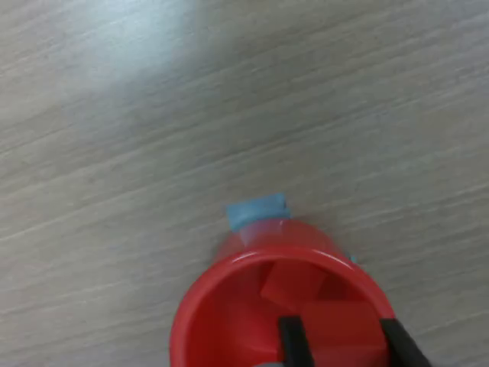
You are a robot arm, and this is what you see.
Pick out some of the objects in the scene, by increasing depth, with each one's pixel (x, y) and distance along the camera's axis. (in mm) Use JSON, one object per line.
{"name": "red cup", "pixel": [267, 271], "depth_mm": 245}
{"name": "blue tape", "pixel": [240, 215], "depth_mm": 261}

